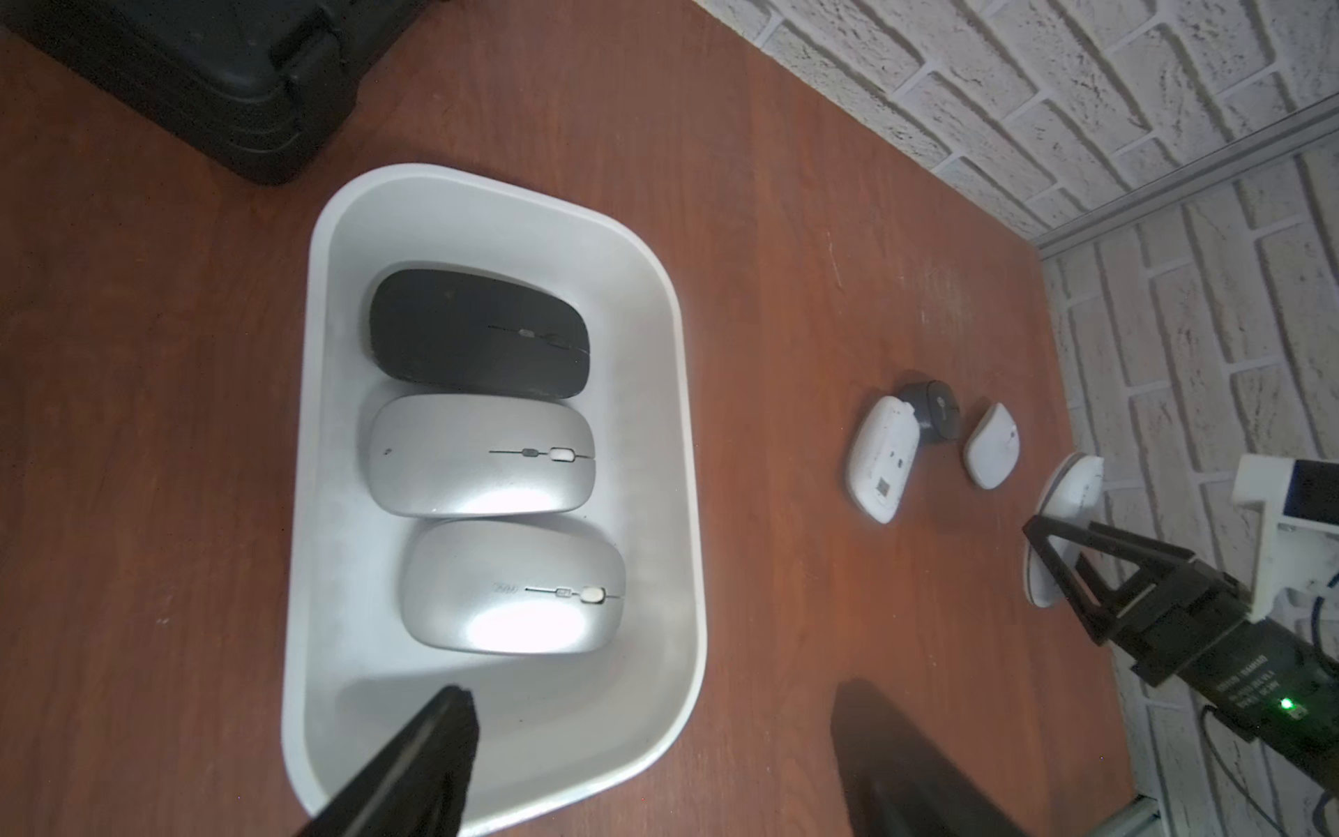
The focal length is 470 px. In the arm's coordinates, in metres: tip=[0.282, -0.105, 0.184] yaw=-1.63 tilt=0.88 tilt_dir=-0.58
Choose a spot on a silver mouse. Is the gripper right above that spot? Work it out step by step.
Silver mouse: at (504, 588)
Where the gripper would land: (496, 624)
Offset right in the image ≈ 0.002 m
Offset up in the image ≈ 0.015 m
Image right, in the arm's axes = (cos(yaw), sin(yaw)) = (cos(-1.63), sin(-1.63)) = (-0.059, -0.998)
Image up, in the arm's axes = (-sin(yaw), cos(yaw)) = (0.998, -0.059)
Move = offset right × image right + offset up × image up = 0.002 × (-0.059, -0.998) + 0.015 × (0.998, -0.059) = (0.015, -0.003) m
New position = tip + move = (0.282, -0.105) + (0.015, -0.003) = (0.297, -0.108) m
Distance to move = √(0.015² + (-0.003)²) = 0.015 m
Lined up (within 0.02 m)? 0.015 < 0.02, so yes
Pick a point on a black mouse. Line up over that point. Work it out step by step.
Black mouse: at (467, 333)
Where the gripper would land: (496, 624)
Offset right in the image ≈ -0.027 m
Offset up in the image ≈ 0.129 m
Image right, in the arm's axes = (cos(yaw), sin(yaw)) = (cos(-1.63), sin(-1.63)) = (-0.059, -0.998)
Image up, in the arm's axes = (-sin(yaw), cos(yaw)) = (0.998, -0.059)
Move = offset right × image right + offset up × image up = -0.027 × (-0.059, -0.998) + 0.129 × (0.998, -0.059) = (0.130, 0.019) m
New position = tip + move = (0.282, -0.105) + (0.130, 0.019) = (0.412, -0.086) m
Distance to move = √(0.130² + 0.019²) = 0.131 m
Lined up before the move (within 0.02 m)? 0.131 ≥ 0.02, so no
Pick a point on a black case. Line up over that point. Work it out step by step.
Black case: at (244, 74)
Where the gripper would land: (496, 624)
Offset right in the image ≈ -0.116 m
Offset up in the image ≈ 0.189 m
Image right, in the arm's axes = (cos(yaw), sin(yaw)) = (cos(-1.63), sin(-1.63)) = (-0.059, -0.998)
Image up, in the arm's axes = (-sin(yaw), cos(yaw)) = (0.998, -0.059)
Move = offset right × image right + offset up × image up = -0.116 × (-0.059, -0.998) + 0.189 × (0.998, -0.059) = (0.195, 0.105) m
New position = tip + move = (0.282, -0.105) + (0.195, 0.105) = (0.477, 0.000) m
Distance to move = √(0.195² + 0.105²) = 0.221 m
Lined up before the move (within 0.02 m)? 0.221 ≥ 0.02, so no
